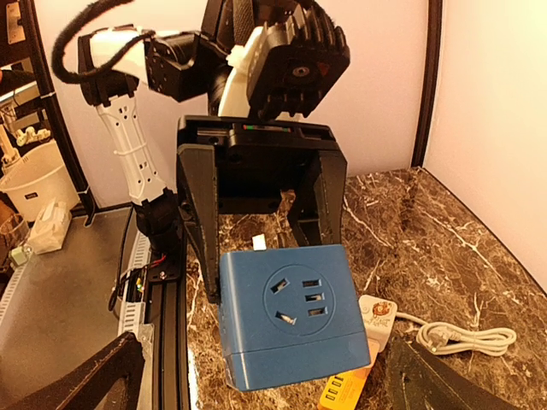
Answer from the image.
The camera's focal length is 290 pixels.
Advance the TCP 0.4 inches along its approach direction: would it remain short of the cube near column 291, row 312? yes
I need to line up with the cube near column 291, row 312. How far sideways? Taken left-right from the claw, the cube near column 291, row 312 is located 0.4 inches right.
